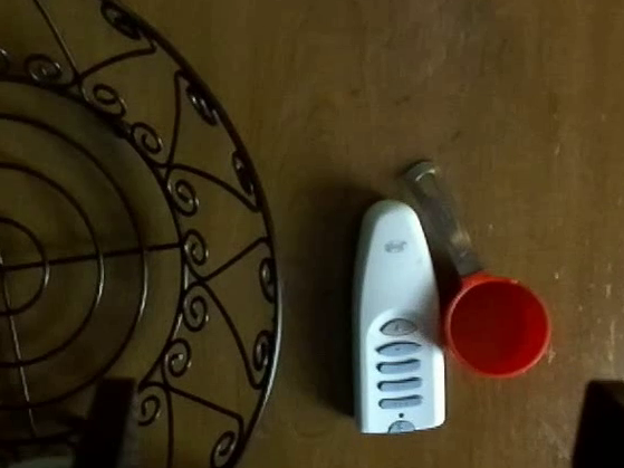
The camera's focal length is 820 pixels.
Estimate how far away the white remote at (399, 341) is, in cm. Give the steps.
True size ≈ 13.0 cm
Opposite edges: (399, 201), (399, 432)
Size in pixels = 432 − 201 = 231 px
Distance from the camera = focal length × true size / size in pixels = 820 × 13.0 / 231 = 46.1 cm
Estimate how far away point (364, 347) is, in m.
0.45
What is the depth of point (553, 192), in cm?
44.9
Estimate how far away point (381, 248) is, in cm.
43.4
